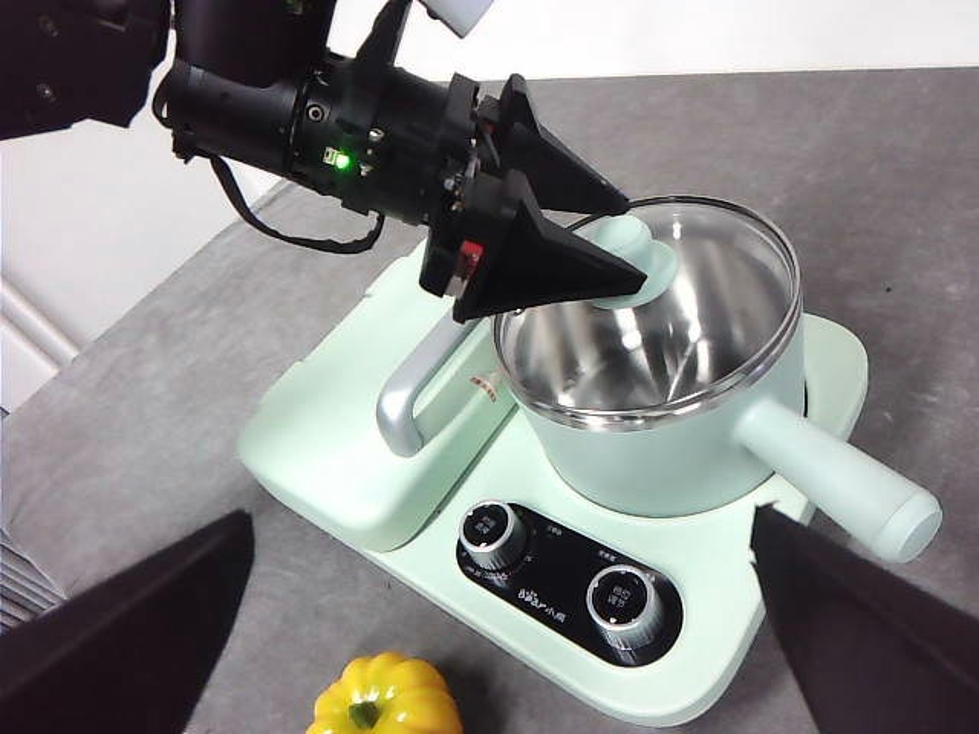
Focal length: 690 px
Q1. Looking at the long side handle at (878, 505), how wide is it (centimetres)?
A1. 3 centimetres.

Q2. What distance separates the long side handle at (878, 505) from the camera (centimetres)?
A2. 26 centimetres.

